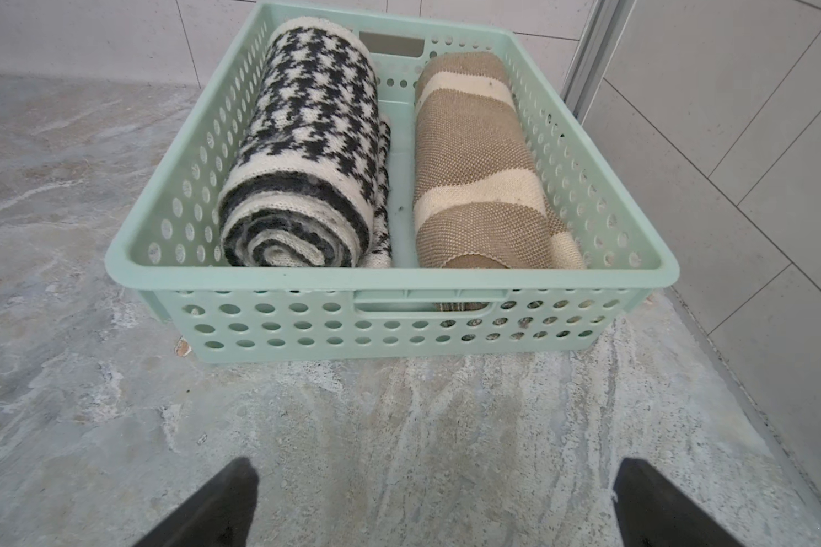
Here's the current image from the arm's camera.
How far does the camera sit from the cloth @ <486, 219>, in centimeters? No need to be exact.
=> roughly 22 centimeters
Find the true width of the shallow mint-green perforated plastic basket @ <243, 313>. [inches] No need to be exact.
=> roughly 10 inches
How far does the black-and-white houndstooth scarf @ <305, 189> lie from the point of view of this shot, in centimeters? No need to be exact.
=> roughly 20 centimeters
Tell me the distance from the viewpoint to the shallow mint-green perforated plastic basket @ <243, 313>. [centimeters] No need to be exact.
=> roughly 17 centimeters
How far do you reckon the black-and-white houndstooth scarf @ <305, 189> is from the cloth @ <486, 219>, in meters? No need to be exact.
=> roughly 0.10 meters
